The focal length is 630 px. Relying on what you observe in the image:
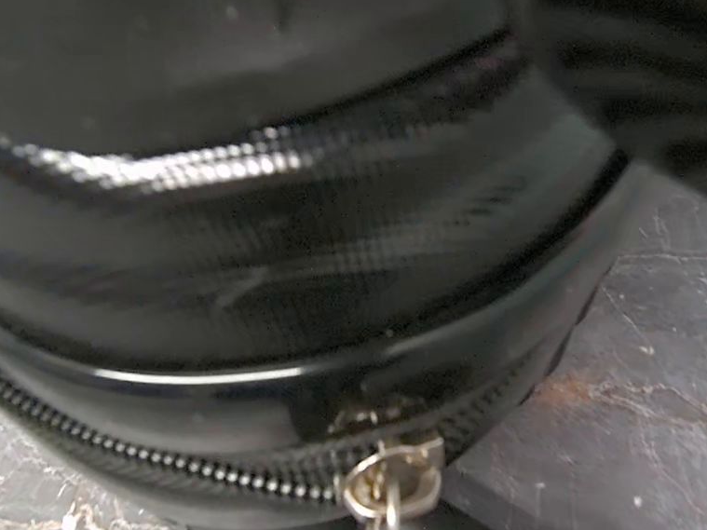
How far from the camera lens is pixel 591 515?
17.2 cm

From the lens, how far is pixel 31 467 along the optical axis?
202 millimetres

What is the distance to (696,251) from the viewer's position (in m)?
0.23

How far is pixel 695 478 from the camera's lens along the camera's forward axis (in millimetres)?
175
